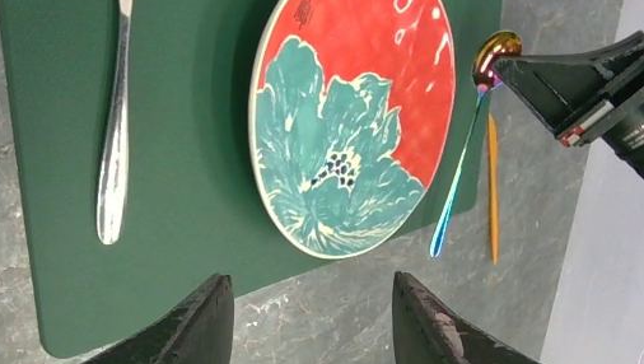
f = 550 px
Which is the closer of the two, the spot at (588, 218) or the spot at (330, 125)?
The closer one is the spot at (330, 125).
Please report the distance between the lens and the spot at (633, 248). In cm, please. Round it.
The depth is 83 centimetres.
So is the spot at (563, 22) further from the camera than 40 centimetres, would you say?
Yes
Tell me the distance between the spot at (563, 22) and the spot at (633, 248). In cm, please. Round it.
About 38 centimetres apart.
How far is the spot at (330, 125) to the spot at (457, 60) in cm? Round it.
That's roughly 19 centimetres.
